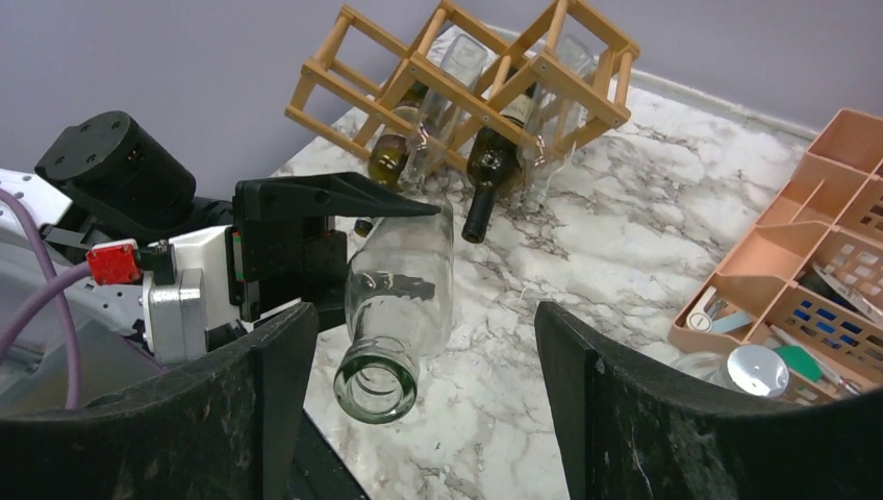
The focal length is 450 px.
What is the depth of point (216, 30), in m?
0.70
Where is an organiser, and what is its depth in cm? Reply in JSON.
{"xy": [816, 228], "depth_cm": 45.7}
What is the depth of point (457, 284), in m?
0.62
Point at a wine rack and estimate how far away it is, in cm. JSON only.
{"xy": [326, 73], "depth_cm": 57.8}
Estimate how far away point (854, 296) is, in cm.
44.1
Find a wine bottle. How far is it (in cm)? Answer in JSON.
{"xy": [387, 158], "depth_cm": 64.0}
